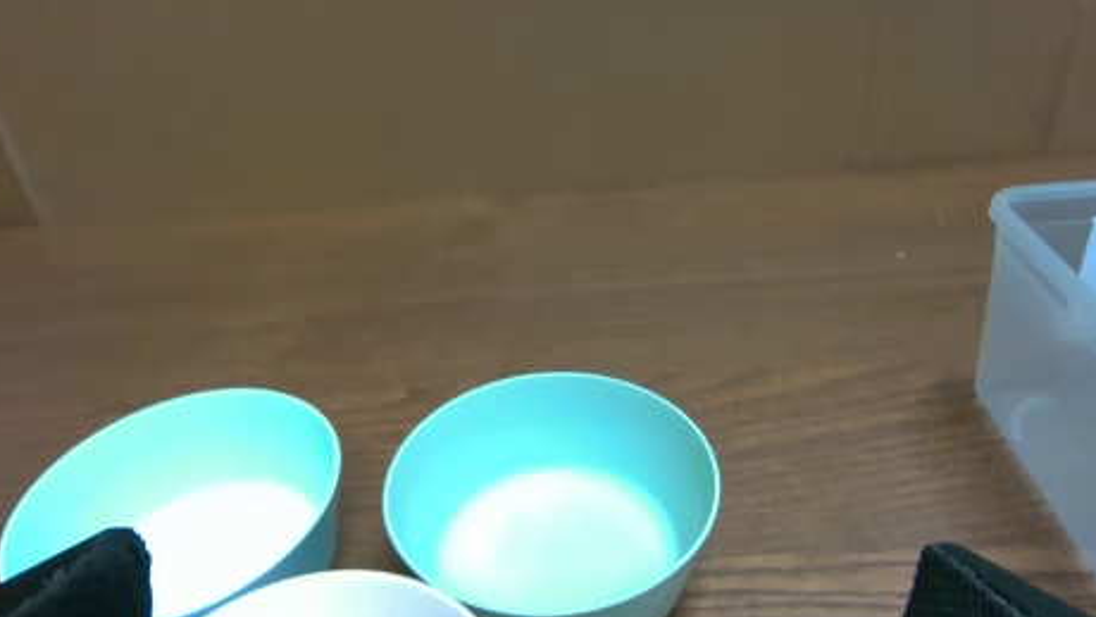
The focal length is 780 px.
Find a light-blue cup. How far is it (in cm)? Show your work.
Position in the image: (551, 482)
Edge pixels: (451, 404), (674, 605)
Size in the image = √((674 − 451)² + (605 − 404)²) = 300 px
Physical size ≈ 11.6 cm
Depth = focal length × physical size ÷ size in the image = 780 × 11.6 ÷ 300 = 30.2 cm
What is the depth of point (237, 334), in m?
0.465
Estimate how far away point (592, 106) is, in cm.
57.8
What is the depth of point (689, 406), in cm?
37.8
